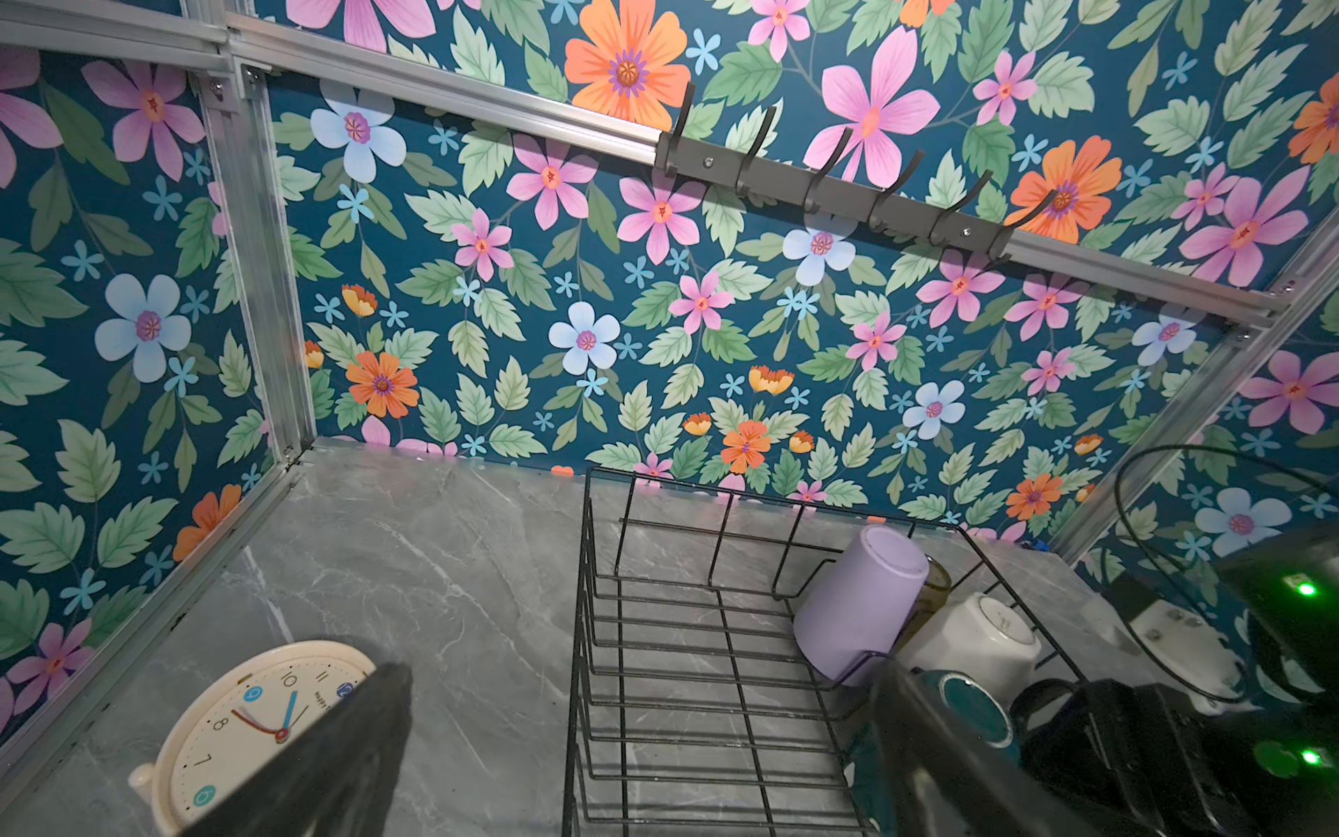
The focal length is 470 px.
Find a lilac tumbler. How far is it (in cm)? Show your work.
Position in the image: (853, 614)
Edges: (820, 673), (898, 532)
Apparent size = √((898 − 820)² + (673 − 532)²) = 161 px
True size ≈ 14.6 cm
Distance = focal length × true size / apparent size = 470 × 14.6 / 161 = 42.6 cm
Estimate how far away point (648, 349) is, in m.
0.60
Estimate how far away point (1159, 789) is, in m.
0.26
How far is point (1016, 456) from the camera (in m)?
0.72
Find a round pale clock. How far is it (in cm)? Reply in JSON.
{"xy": [267, 702], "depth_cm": 33.0}
